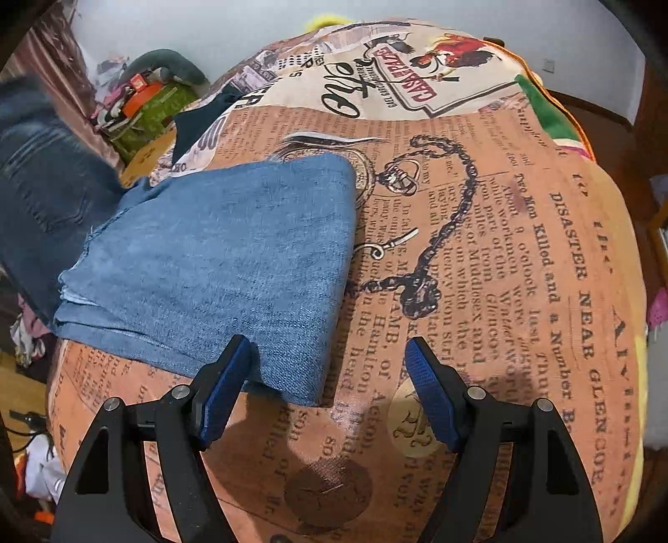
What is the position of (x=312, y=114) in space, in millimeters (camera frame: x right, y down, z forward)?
(-16, -206, 280)

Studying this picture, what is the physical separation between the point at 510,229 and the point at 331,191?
116 millimetres

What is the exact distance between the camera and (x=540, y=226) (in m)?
0.112

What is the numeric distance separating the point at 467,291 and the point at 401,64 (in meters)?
0.450

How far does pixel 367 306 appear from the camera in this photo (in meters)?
0.144

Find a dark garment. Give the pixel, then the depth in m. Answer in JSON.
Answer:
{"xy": [201, 121], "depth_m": 0.453}

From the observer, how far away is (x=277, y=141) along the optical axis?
271 millimetres

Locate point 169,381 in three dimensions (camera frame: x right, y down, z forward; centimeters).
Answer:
(-8.8, 5.9, 11.7)

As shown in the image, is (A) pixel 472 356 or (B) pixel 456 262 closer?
(A) pixel 472 356

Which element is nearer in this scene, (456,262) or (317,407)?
(317,407)

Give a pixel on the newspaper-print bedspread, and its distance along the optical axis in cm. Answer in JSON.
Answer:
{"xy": [501, 251], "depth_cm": 12.5}

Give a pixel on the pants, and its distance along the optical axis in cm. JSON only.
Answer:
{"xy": [217, 259], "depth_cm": 14.8}

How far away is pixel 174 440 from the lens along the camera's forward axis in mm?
50

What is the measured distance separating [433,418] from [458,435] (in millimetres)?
17

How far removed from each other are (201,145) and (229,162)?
7.2 cm

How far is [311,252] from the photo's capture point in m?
0.138

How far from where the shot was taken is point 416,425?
95mm

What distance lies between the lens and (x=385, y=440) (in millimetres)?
95

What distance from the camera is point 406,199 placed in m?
0.192

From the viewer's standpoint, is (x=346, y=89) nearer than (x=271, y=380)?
No
